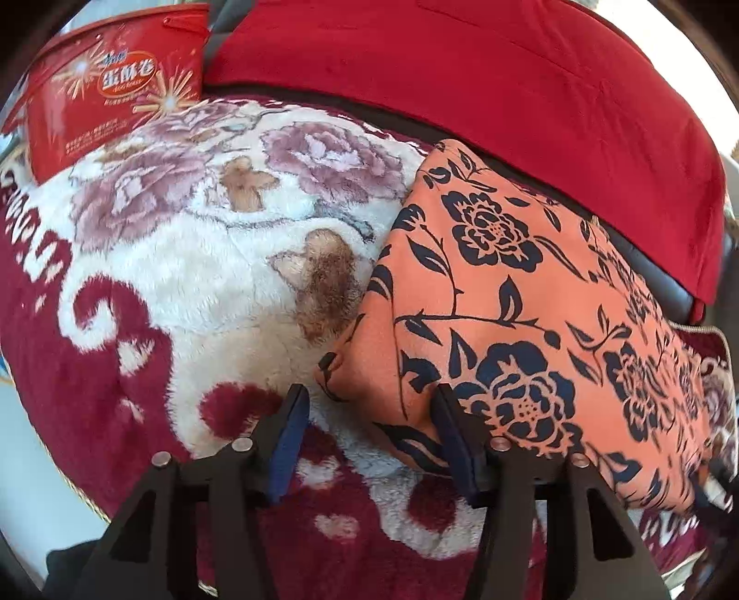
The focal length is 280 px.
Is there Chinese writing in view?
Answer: Yes, on the red container.
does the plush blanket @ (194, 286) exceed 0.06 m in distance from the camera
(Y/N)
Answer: Y
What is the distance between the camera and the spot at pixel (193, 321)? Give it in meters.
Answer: roughly 0.117 m
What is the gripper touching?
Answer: One of its fingers appears to be pressing against the orange floral fabric.
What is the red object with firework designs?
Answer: Bucket
